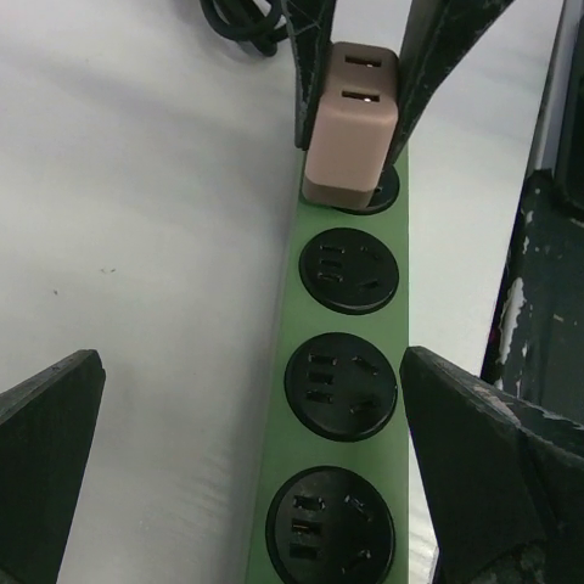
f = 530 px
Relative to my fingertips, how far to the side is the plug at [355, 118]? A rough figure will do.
The TCP must translate sideways to align with the plug at [355, 118], by 3 cm right.
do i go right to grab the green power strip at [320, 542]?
Yes
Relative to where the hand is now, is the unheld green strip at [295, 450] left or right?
Compared with the jaws, the unheld green strip at [295, 450] is off to the right.
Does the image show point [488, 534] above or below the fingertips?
In the image, point [488, 534] is below the fingertips.
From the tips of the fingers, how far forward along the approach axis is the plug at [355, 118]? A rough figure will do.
Along the tool axis, the plug at [355, 118] sits beyond the tool tip by 7 cm.
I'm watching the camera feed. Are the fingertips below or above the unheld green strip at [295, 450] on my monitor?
In the image, the fingertips are above the unheld green strip at [295, 450].
